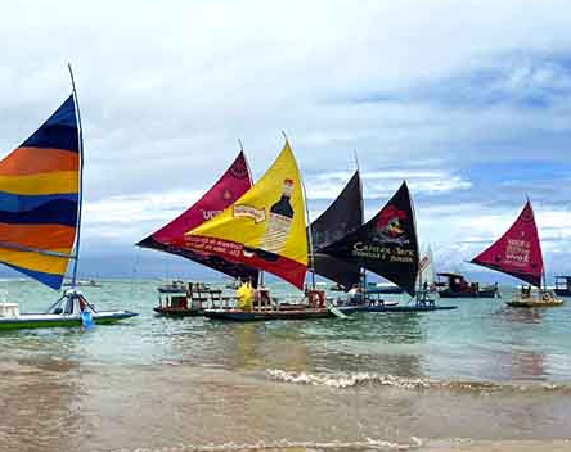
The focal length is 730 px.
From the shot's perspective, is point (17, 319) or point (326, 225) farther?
point (326, 225)

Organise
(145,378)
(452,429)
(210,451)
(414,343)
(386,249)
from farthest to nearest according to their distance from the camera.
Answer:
(386,249) → (414,343) → (145,378) → (452,429) → (210,451)

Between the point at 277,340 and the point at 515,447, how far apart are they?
59.1ft

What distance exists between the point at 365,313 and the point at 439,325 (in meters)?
9.96

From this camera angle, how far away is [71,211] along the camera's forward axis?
95.7 ft

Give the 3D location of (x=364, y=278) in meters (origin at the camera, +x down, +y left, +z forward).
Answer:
(3.64, -5.50, 50.97)

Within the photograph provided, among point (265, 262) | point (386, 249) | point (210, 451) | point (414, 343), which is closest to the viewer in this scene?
point (210, 451)

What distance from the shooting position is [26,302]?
68.3 m

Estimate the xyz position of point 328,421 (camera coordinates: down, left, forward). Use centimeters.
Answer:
(289, -64, 1071)

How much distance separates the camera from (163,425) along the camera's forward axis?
10306 millimetres

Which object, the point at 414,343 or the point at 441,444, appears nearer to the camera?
the point at 441,444

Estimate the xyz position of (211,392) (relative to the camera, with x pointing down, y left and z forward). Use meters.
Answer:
(3.08, 1.37, 13.43)

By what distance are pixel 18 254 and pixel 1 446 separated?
69.0ft

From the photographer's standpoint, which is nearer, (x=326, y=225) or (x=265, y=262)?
(x=265, y=262)

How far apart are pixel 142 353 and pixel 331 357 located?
17.9 feet

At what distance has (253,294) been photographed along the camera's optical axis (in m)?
39.2

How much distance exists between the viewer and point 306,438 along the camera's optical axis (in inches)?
379

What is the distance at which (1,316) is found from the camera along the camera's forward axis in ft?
91.1

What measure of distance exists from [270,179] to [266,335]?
11769 millimetres

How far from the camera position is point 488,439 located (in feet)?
32.2

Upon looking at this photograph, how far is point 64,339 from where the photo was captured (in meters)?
24.9

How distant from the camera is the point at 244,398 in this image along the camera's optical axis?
41.7ft

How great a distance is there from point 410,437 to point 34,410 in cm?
587
